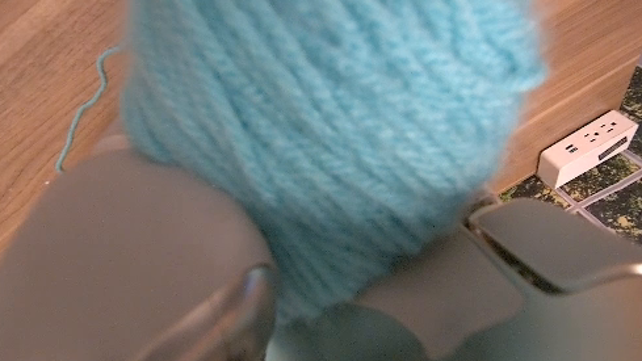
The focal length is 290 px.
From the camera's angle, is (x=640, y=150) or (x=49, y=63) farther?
(x=640, y=150)

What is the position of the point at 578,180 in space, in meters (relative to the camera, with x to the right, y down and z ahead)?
(0.482, 0.000, 0.527)

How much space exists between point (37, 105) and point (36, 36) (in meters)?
0.057

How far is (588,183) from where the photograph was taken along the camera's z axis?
0.517 meters

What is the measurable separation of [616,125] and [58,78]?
2.412 ft

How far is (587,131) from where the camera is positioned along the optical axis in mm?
479

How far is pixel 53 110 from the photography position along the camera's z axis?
9.99 inches

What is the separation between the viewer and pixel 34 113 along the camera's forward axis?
25.2 centimetres

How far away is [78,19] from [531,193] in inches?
27.04

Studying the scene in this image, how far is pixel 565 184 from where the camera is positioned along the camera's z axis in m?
0.533

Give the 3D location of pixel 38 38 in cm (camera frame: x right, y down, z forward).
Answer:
(-20.5, -9.5, 21.9)

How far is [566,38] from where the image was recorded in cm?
34.9

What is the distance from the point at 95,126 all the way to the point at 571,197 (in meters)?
0.712

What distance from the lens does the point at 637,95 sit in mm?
543

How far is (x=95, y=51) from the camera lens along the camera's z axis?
0.767ft

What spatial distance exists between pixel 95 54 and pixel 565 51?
512mm

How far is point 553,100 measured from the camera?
0.421 meters

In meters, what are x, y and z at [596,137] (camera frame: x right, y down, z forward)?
(0.463, -0.067, 0.471)

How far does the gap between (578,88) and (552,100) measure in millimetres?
41
